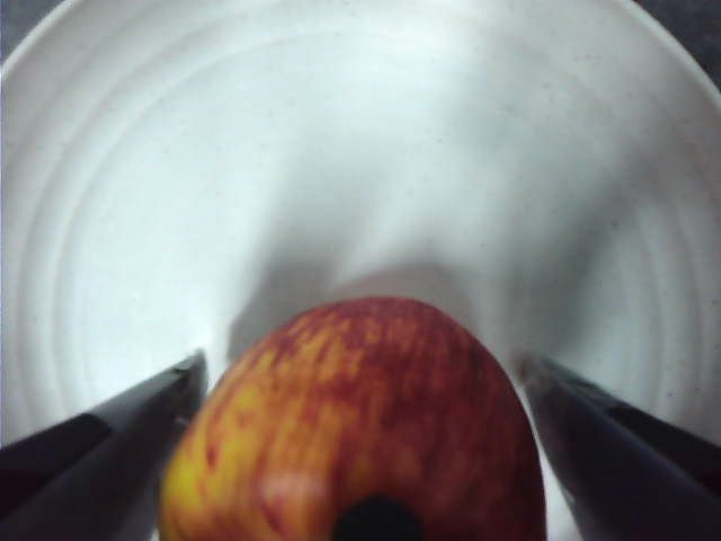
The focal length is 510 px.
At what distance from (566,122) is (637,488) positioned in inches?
3.02

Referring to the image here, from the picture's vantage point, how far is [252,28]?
0.116 m

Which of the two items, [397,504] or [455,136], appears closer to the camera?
[397,504]

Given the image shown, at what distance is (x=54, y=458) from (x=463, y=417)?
65 mm

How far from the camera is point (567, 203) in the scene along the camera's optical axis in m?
0.123

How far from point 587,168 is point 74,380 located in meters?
0.135

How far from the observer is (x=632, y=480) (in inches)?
3.58

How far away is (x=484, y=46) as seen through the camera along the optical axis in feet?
0.373

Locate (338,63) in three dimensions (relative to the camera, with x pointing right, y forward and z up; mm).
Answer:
(-7, 121, 49)

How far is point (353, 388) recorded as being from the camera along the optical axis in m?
0.082

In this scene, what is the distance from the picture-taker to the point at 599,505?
10.1cm

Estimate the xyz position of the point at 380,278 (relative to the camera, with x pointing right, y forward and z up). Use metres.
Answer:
(0.003, 0.132, -0.003)

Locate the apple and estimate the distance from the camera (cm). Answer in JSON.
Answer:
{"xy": [361, 417], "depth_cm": 7.8}

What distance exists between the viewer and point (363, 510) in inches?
2.71

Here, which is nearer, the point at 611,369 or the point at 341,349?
the point at 341,349

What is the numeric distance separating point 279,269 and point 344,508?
0.072 metres

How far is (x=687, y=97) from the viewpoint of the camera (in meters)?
0.106
